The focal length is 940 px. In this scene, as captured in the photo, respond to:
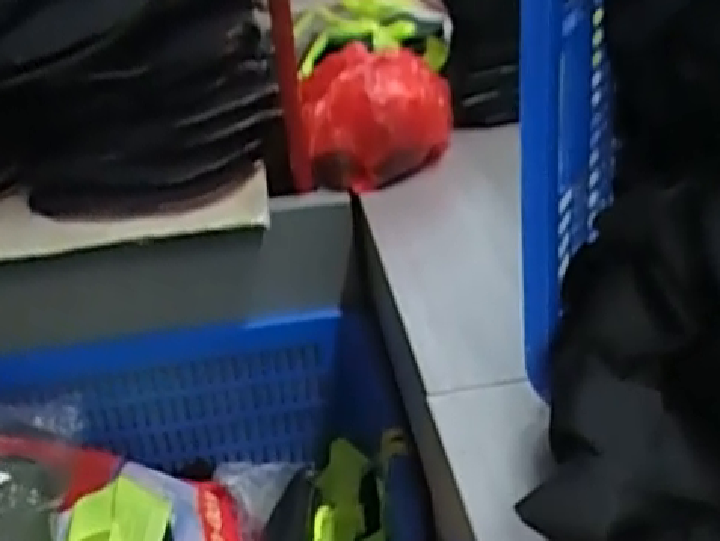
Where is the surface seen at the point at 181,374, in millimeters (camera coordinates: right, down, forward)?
(-202, 118, 1082)

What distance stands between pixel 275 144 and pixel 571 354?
1.670ft

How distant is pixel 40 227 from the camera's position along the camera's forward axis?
39.94 inches

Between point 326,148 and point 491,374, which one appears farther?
point 326,148

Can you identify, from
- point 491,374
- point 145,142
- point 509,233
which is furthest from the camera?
point 145,142

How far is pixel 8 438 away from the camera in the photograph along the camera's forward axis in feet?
3.439

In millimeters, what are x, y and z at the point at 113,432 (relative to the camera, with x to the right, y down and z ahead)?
(-286, 189, 1108)

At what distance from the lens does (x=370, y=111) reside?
3.360 ft

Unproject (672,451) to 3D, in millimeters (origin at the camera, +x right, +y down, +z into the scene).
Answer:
(177, 102, 530)

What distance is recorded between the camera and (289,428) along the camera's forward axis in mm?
1116

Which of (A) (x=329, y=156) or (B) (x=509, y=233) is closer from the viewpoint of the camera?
(B) (x=509, y=233)

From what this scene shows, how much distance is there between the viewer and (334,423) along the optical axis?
3.668 ft

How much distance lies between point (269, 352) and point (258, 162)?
0.216 meters

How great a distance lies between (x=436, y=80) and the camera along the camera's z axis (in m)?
1.070

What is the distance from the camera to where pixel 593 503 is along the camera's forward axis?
50.8 cm

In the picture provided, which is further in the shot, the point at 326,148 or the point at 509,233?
the point at 326,148

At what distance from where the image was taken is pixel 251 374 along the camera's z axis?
108.9cm

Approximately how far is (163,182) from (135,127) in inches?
2.57

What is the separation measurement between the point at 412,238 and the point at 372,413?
212 millimetres

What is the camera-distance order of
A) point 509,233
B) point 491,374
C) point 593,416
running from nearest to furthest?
point 593,416
point 491,374
point 509,233

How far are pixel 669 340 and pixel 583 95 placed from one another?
0.259 meters

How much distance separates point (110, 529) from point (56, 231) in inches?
12.47

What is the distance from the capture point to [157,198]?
1.019 meters
